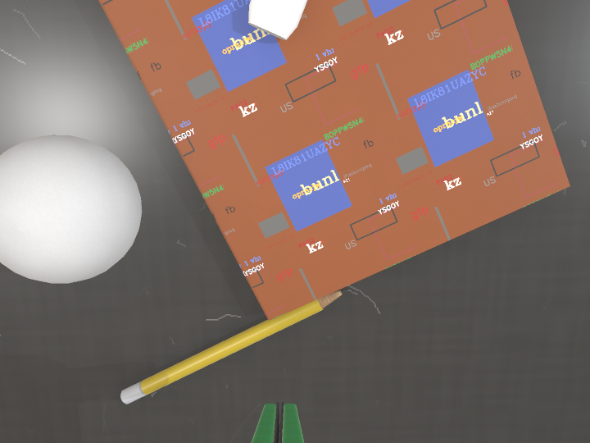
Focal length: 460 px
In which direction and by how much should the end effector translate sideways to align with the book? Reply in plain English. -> Should be 2.6 centimeters right.
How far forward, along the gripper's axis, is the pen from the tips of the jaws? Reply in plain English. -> 4.9 centimeters ahead.
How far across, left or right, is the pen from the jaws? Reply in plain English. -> For the pen: 2.7 centimeters left.
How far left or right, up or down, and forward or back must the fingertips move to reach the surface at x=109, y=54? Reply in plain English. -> 7.2 centimeters left, 13.4 centimeters up and 5.0 centimeters forward, gripper frame.
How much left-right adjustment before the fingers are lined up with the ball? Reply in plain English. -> That's 7.1 centimeters left.
